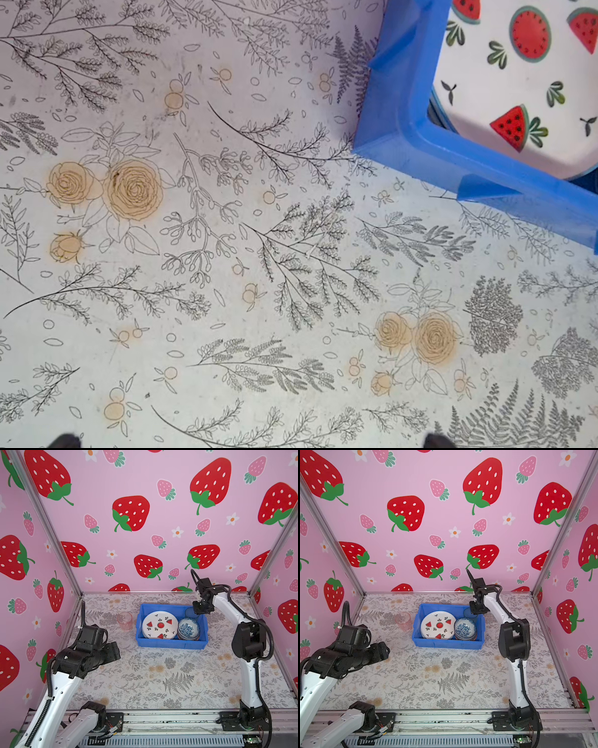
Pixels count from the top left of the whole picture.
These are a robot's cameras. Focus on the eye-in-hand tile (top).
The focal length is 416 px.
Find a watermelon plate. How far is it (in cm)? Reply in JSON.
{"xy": [540, 31], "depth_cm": 33.2}
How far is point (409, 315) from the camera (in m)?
0.338
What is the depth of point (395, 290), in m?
0.335
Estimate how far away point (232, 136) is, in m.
0.307
